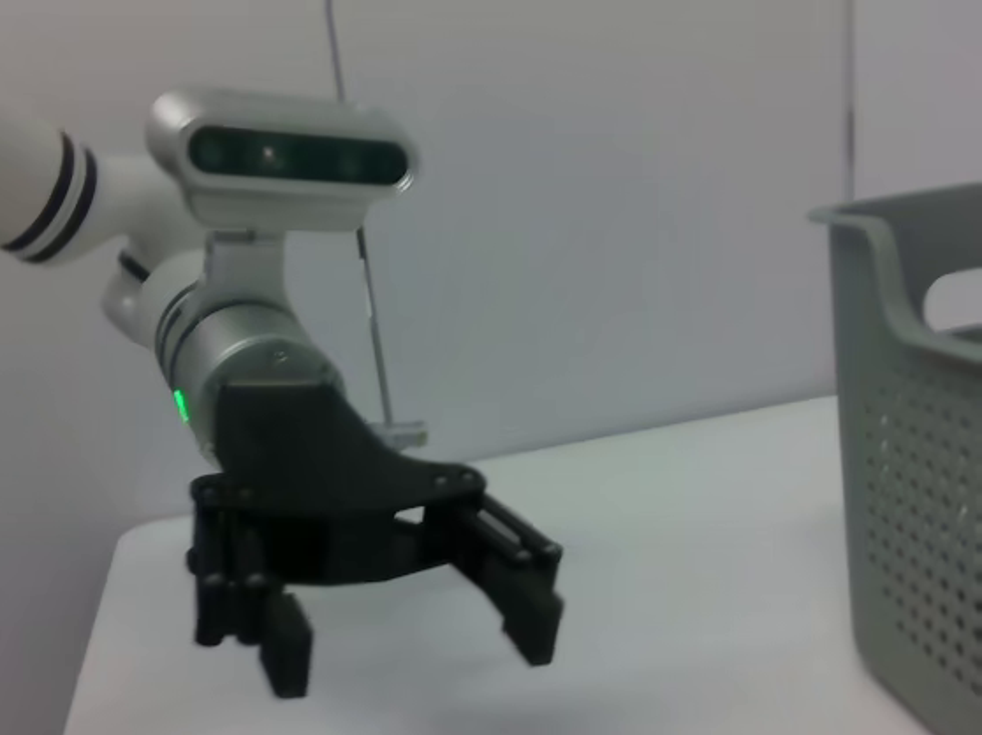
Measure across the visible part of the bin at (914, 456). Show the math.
Physical span ≈ 21.1 cm
Edge pixels: (897, 196), (897, 698)
Span in the image = 698 - 196 = 502 px
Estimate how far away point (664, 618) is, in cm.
55.6
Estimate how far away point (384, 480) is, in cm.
38.3
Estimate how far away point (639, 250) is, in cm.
83.8
